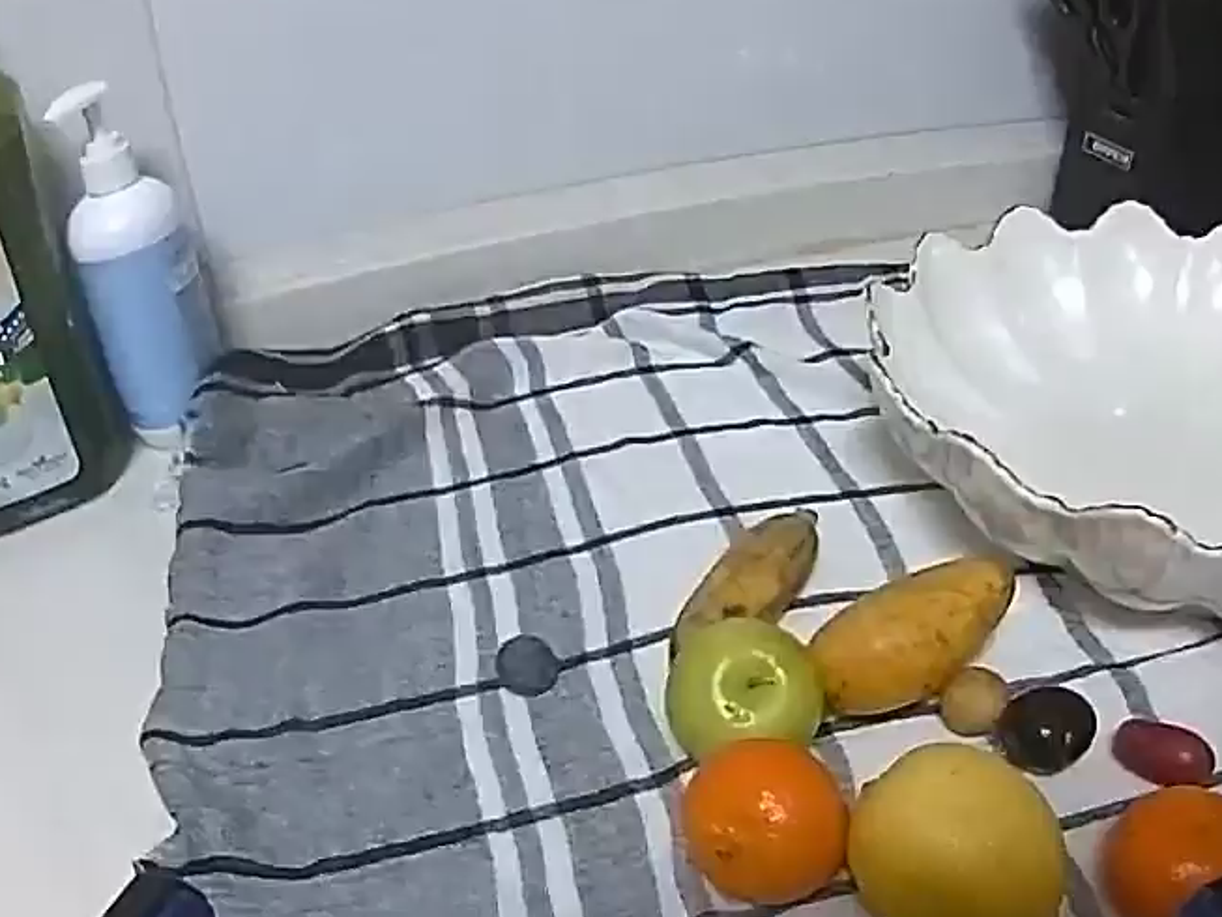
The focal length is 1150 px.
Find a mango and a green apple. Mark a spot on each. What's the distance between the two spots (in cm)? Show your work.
Mango: pixel (916, 635), depth ≈ 35.7 cm
Green apple: pixel (747, 691), depth ≈ 34.2 cm
Offset across the image ≈ 5.6 cm
Depth offset = 35.7 − 34.2 = 1.5 cm
Straight-line distance = √(offset across the image² + depth offset²) = √(5.6² + 1.5²) = 5.8 cm
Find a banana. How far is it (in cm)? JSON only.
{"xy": [751, 569], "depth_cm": 40.7}
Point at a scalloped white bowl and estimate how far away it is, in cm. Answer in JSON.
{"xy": [1196, 410], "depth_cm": 51.0}
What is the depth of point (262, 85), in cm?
52.7
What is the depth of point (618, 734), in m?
0.38
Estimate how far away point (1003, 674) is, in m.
0.39
